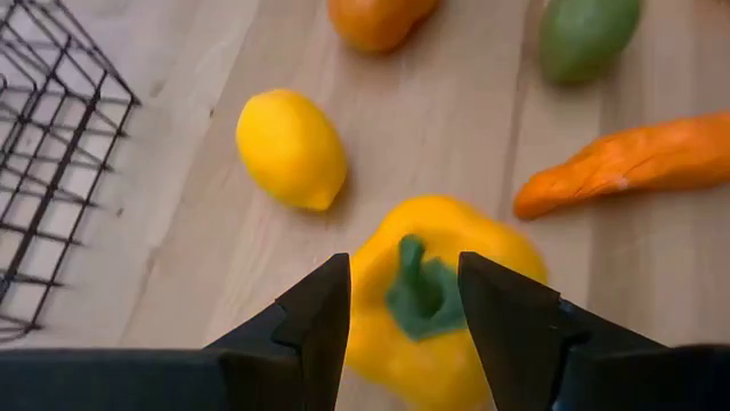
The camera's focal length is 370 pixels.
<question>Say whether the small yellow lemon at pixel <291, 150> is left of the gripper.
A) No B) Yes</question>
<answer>B</answer>
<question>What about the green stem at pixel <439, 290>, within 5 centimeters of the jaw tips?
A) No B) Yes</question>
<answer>B</answer>
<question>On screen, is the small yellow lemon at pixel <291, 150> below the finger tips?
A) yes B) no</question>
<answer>B</answer>
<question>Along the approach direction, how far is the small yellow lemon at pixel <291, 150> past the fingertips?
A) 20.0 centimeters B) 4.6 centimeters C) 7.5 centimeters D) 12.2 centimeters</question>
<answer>C</answer>
